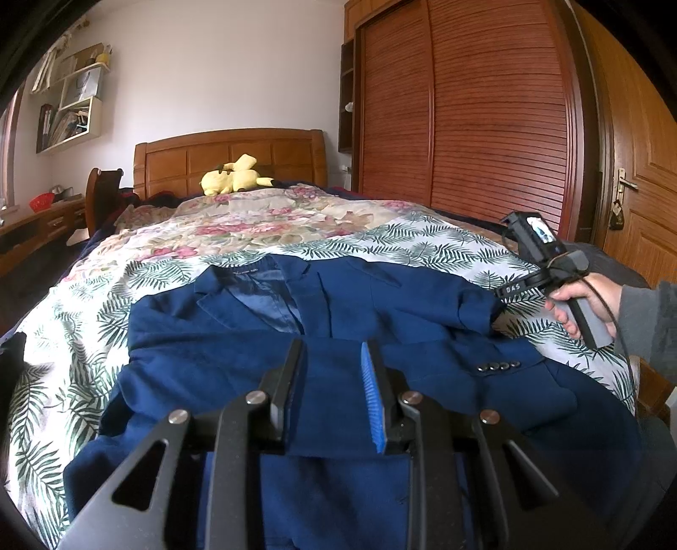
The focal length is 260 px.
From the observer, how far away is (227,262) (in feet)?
1.88

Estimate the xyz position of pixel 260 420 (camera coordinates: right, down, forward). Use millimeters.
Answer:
(-24, 44, 71)

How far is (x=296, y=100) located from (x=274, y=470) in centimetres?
224.4

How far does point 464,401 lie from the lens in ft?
0.62

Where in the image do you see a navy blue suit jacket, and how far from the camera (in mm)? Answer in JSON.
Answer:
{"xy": [339, 339], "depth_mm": 308}

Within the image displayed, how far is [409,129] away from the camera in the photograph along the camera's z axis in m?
1.18

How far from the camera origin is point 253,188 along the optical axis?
1549 mm

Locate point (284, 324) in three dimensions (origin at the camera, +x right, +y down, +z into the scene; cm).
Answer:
(-6.9, 5.8, 34.3)

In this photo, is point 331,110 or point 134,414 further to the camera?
point 331,110

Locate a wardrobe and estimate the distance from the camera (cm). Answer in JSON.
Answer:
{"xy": [466, 127], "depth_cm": 86.7}

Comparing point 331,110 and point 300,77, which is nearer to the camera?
point 300,77

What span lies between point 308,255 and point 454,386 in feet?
1.53

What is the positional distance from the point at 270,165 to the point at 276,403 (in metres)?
1.94

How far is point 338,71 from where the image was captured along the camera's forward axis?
171.2cm

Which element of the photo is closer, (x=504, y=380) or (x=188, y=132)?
(x=504, y=380)

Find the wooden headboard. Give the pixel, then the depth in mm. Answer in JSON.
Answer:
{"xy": [229, 157], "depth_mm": 1590}

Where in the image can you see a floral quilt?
(262, 224)

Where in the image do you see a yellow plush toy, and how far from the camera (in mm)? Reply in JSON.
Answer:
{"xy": [233, 178], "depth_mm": 1499}

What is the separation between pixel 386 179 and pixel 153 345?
1.50 metres

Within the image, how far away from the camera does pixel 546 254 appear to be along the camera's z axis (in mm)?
247

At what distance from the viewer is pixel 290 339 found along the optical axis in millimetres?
299

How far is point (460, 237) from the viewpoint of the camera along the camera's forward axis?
2.165 ft
